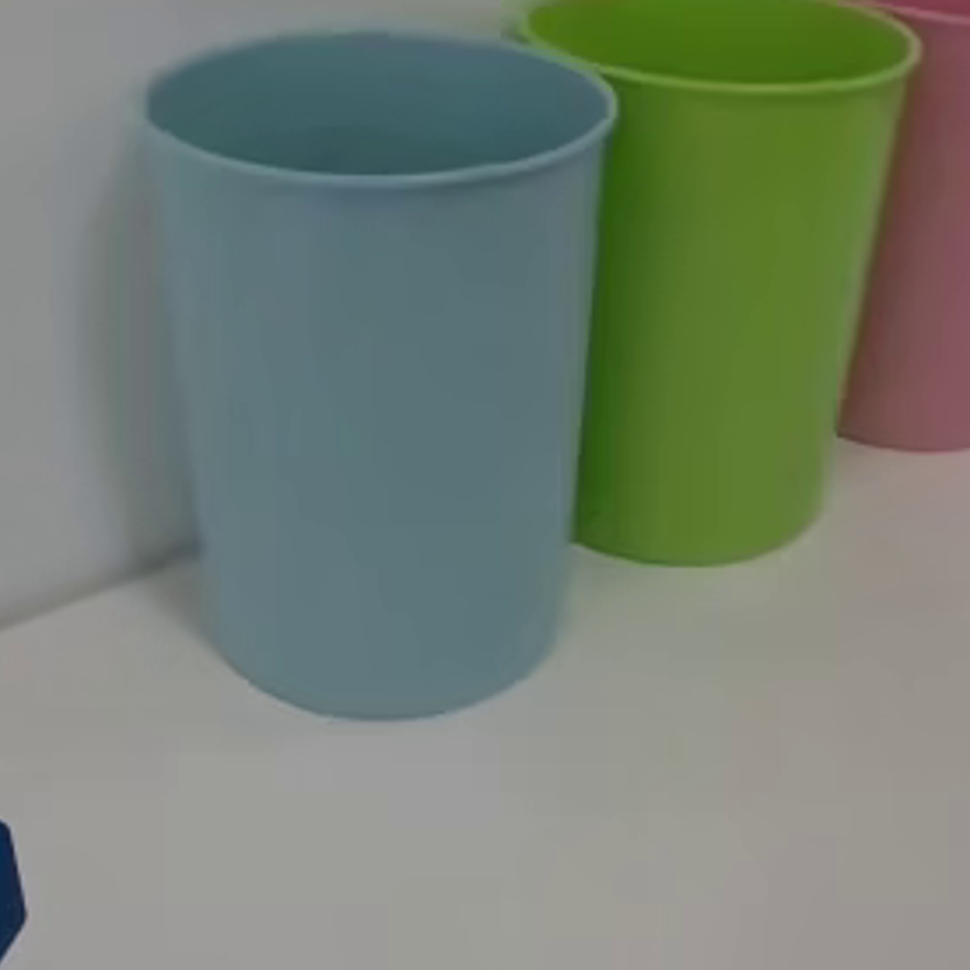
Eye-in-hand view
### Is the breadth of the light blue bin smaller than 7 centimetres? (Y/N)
N

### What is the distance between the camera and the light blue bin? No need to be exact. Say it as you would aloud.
forty-four centimetres

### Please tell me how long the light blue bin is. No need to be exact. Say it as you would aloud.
twenty-six centimetres

